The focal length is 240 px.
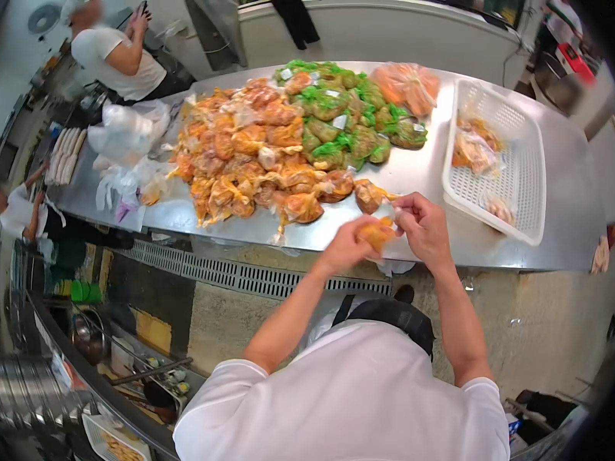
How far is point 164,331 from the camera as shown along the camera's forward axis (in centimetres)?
153.2

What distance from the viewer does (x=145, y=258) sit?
1.71 meters

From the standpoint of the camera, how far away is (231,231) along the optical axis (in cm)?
65.2

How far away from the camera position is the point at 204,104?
656 mm

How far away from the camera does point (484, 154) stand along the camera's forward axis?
522 mm

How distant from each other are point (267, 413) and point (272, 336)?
201mm

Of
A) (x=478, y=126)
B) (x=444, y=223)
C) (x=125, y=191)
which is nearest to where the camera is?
(x=444, y=223)

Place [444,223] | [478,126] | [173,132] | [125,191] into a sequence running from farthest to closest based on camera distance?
[173,132] → [125,191] → [478,126] → [444,223]

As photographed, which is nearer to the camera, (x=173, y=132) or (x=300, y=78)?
(x=300, y=78)

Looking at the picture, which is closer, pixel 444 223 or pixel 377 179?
pixel 444 223

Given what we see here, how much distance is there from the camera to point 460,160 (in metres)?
0.53

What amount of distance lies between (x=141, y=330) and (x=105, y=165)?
4.873 feet

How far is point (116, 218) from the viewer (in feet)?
2.66

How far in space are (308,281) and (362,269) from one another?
3.550 feet

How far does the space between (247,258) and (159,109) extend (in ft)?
3.59

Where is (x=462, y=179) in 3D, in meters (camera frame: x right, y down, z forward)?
(0.449, -0.138, 0.557)

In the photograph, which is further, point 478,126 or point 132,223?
point 132,223

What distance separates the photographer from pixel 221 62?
3.947 ft

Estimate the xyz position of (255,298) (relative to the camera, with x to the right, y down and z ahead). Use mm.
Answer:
(-330, 449, 1472)

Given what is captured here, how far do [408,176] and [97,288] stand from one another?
2.65 metres

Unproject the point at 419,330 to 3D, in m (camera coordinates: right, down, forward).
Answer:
(0.274, 0.238, 0.486)

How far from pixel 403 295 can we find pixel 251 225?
3.345 ft

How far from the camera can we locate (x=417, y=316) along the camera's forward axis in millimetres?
495
